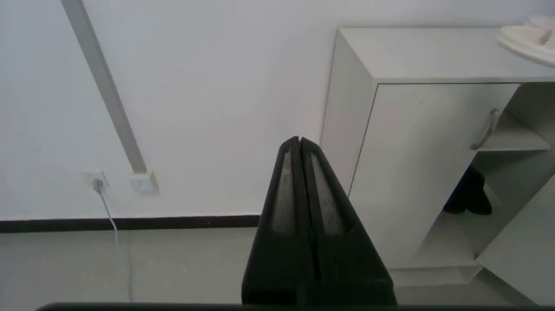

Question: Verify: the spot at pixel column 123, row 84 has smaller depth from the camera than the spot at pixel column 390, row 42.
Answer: Nope

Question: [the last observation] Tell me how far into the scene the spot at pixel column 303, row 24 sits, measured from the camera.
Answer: About 0.647 m

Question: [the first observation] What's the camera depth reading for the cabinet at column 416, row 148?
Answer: About 0.536 m

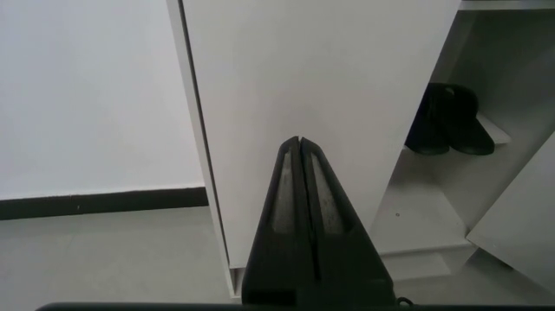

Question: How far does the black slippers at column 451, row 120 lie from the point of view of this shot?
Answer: About 0.479 m

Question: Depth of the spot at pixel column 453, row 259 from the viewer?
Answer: About 0.639 m

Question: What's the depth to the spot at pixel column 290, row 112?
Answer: About 0.296 m

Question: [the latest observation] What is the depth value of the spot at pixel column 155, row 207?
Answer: About 0.770 m

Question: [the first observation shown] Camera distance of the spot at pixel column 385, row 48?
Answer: About 0.540 m

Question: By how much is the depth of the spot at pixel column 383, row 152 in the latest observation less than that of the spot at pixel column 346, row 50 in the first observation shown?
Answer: 0.227 m

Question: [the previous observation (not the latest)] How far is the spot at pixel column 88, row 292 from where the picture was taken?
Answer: About 0.968 m

